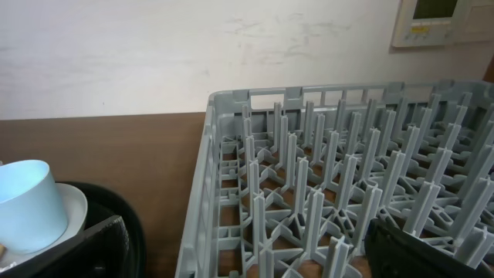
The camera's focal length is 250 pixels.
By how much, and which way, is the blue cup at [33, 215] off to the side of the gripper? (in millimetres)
left: 217mm

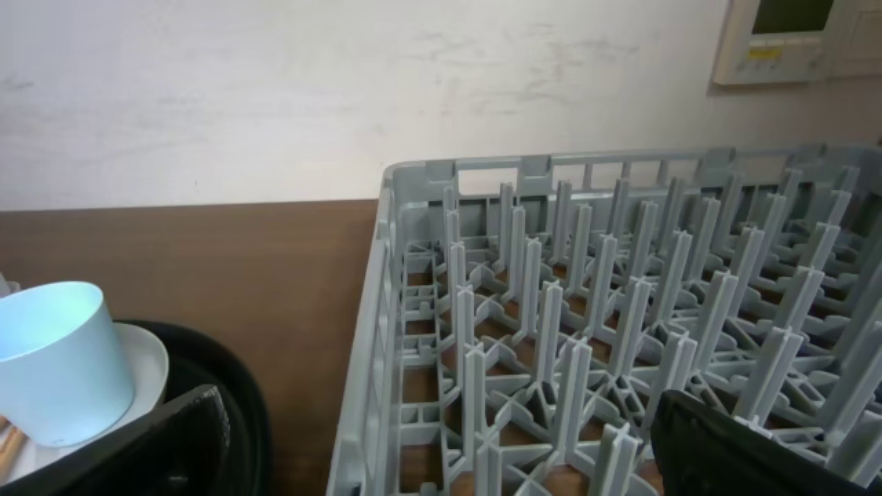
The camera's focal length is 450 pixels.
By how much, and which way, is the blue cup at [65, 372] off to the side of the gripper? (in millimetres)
left: 213mm

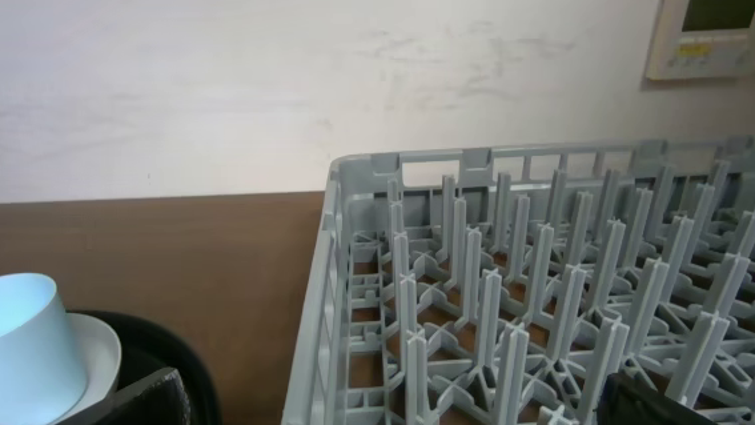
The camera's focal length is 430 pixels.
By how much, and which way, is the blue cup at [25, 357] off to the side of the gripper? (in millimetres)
left: 215mm

